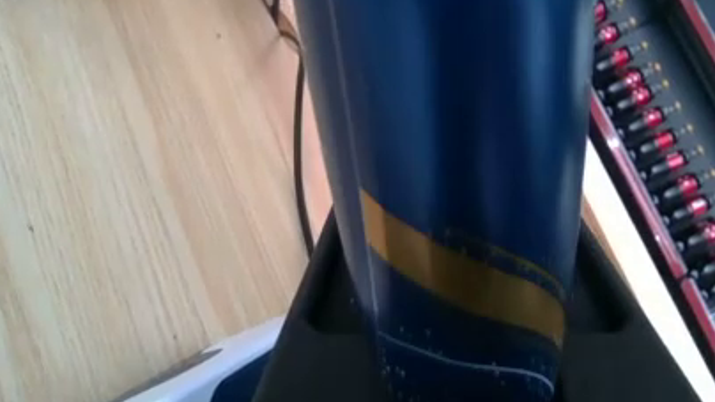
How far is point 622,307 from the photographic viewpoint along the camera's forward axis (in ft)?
0.26

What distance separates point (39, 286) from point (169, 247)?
0.06 metres

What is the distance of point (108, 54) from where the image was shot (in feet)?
0.80

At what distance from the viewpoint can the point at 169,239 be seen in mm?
224

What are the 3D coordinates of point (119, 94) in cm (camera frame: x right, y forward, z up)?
(-9.3, 23.8, 4.2)

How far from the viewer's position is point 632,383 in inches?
2.70

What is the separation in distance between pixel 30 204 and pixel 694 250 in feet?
5.54

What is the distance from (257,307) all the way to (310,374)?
18.9 cm

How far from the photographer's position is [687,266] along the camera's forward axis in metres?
1.52

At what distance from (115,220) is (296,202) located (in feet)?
0.47

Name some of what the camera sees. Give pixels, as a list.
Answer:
- glossy blue film (443, 112)

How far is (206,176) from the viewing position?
26.8cm

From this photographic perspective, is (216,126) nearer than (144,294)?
No

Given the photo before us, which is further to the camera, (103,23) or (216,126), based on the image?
(216,126)

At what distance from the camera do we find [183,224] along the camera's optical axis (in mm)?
236

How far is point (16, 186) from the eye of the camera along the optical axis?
176mm

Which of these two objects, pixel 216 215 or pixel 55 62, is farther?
pixel 216 215

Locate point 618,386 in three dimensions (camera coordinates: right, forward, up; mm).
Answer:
(32, 68, -22)
